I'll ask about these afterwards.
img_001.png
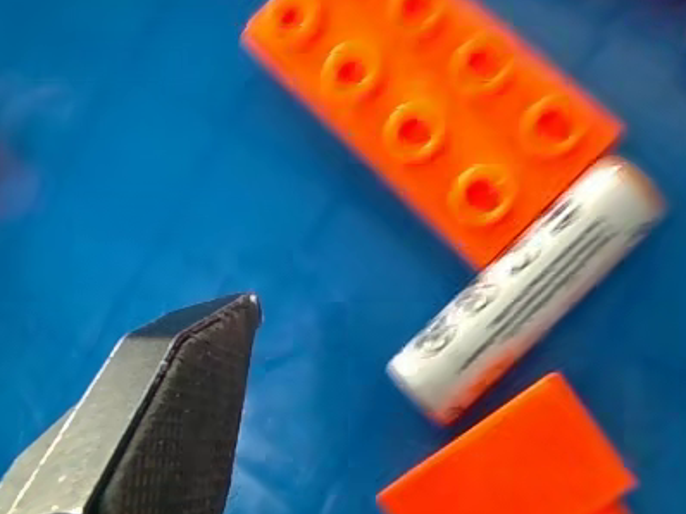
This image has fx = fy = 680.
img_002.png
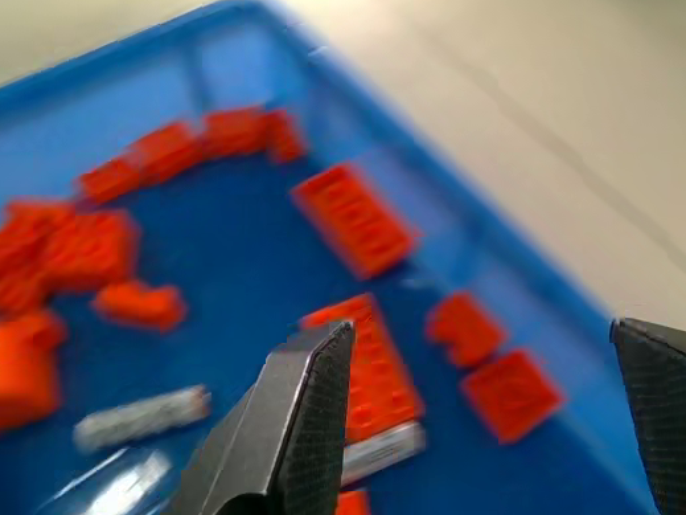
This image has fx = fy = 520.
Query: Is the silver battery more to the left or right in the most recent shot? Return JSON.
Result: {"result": "left"}
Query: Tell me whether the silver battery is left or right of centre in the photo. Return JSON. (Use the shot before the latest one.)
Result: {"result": "right"}
